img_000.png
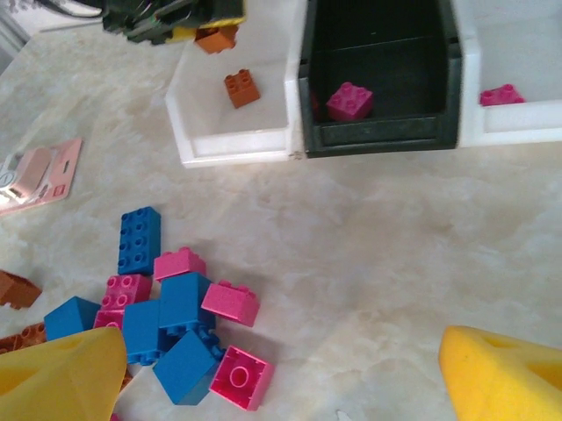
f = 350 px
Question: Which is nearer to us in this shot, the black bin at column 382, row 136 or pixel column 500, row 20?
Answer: the black bin at column 382, row 136

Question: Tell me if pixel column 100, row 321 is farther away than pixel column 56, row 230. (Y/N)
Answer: N

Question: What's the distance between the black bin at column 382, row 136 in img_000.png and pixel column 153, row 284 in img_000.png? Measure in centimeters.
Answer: approximately 23.7 centimeters

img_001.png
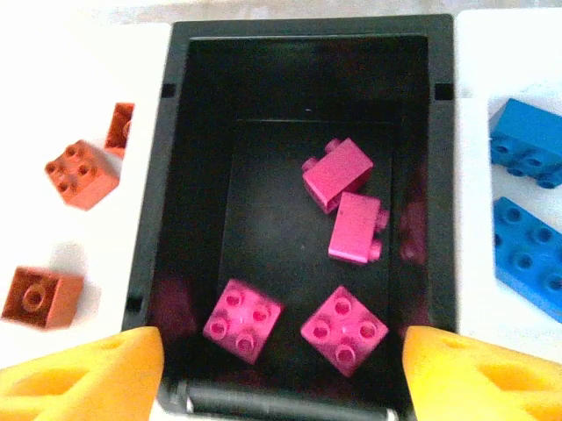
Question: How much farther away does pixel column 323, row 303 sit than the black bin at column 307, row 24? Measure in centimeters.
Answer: approximately 3.6 centimeters

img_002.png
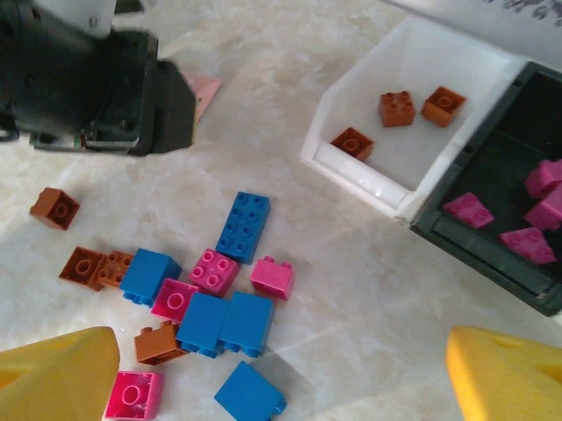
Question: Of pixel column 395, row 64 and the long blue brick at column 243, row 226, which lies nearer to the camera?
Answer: the long blue brick at column 243, row 226

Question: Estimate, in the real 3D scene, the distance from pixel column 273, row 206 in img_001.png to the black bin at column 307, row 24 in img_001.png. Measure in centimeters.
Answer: approximately 10.0 centimeters

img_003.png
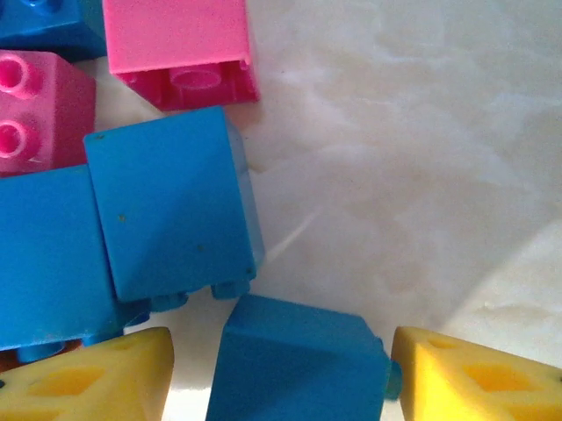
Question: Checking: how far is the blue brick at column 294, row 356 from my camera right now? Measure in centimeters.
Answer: approximately 7.6 centimeters

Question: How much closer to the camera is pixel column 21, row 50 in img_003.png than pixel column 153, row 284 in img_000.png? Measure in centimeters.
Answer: 21.7 centimeters

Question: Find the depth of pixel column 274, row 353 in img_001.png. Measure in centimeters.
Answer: approximately 19.1 centimeters

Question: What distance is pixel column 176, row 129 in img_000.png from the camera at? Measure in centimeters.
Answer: approximately 32.0 centimeters

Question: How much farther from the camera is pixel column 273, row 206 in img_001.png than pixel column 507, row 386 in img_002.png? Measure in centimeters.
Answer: 13.8 centimeters

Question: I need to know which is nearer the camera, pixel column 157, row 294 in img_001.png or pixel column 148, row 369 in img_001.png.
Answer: pixel column 148, row 369 in img_001.png

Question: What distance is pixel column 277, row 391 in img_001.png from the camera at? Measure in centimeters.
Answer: approximately 15.3 centimeters

